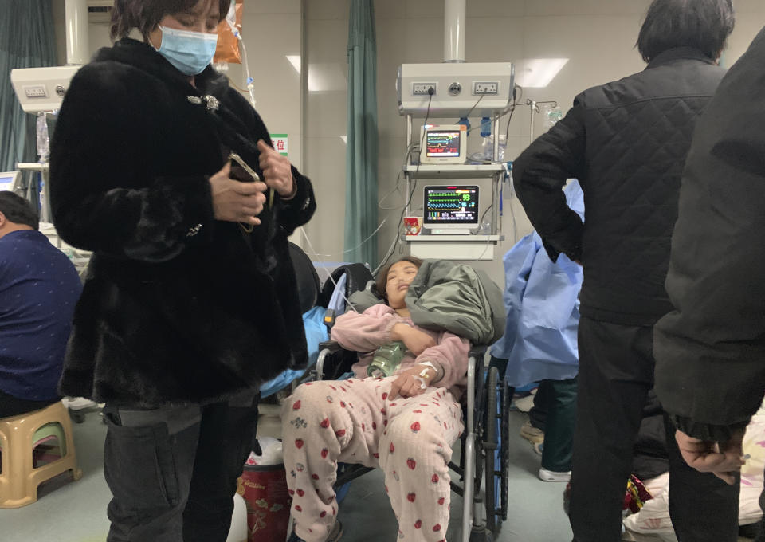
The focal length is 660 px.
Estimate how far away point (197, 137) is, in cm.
156.9
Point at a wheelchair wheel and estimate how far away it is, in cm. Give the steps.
Position in the image: (490, 449)
Opposite edges: (490, 368), (490, 531)
Size in the image = 531 - 368 = 163 px
Physical size ~ 56.5 cm
Distance = focal length * physical size / size in the image = 660 * 56.5 / 163 = 228.8 cm
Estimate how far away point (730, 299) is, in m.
1.22
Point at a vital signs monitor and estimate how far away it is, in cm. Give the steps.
Position in the image: (444, 143)
Opposite edges: (422, 147), (467, 140)
Size in the image = sqrt((467 - 422)**2 + (147 - 140)**2) = 46 px
Physical size ~ 23.6 cm
Distance = focal length * physical size / size in the image = 660 * 23.6 / 46 = 338.6 cm
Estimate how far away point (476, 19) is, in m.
4.32
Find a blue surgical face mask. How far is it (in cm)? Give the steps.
Position in the image: (187, 49)
Opposite edges: (162, 43), (213, 55)
Size in the image = sqrt((213 - 162)**2 + (55 - 43)**2) = 52 px
Physical size ~ 12.9 cm
Distance = focal length * physical size / size in the image = 660 * 12.9 / 52 = 163.7 cm
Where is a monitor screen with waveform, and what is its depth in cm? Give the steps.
Position in the image: (451, 206)
Opposite edges: (424, 206), (477, 206)
Size in the image = 477 - 424 = 53 px
Physical size ~ 28.1 cm
Distance = focal length * physical size / size in the image = 660 * 28.1 / 53 = 349.9 cm
